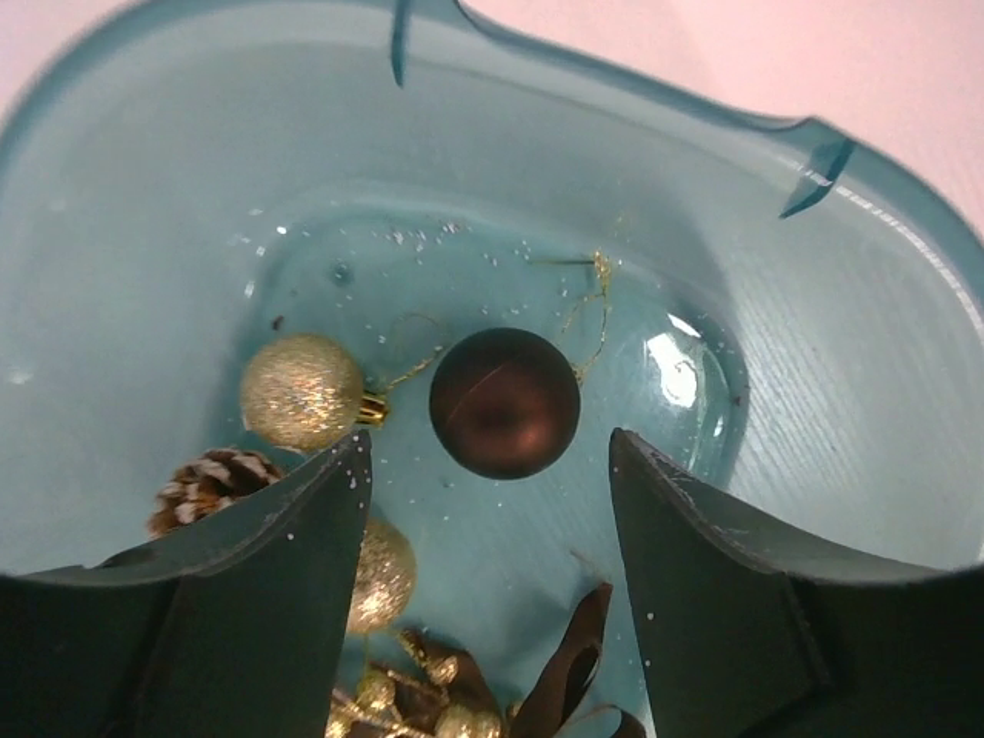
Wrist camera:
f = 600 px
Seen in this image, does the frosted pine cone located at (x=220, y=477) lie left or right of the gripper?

left

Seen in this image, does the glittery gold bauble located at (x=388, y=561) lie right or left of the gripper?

left

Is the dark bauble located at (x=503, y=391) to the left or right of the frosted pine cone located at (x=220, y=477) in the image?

right

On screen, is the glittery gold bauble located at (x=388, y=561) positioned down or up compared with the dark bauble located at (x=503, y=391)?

down

